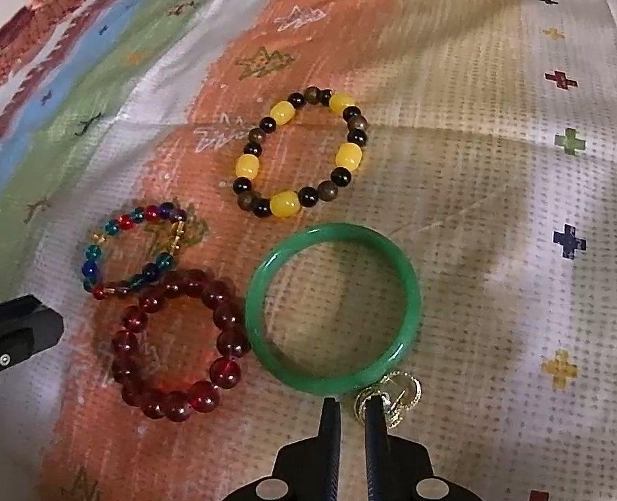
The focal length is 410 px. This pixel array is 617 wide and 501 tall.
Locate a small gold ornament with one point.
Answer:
(393,397)

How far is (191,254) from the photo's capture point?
19.6cm

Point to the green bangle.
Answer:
(334, 310)

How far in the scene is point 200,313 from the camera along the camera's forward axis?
18.0cm

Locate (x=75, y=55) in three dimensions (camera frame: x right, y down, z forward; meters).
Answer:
(-0.276, -0.238, 0.379)

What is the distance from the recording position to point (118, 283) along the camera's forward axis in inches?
7.67

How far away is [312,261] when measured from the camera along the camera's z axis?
17.7cm

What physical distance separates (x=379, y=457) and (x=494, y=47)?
9.54 inches

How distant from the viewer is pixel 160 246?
20.3 centimetres

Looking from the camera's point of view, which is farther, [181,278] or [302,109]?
[302,109]

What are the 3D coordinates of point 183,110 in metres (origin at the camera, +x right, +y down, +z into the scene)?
(-0.085, -0.097, 0.255)

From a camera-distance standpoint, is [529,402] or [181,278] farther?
[181,278]

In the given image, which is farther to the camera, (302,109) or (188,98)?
(188,98)

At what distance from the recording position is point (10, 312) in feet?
0.51

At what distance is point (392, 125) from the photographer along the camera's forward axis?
7.86 inches

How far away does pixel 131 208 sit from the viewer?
8.70 inches

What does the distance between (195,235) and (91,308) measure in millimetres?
71

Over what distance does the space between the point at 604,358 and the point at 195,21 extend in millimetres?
390

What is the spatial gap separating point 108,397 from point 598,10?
1.391 feet
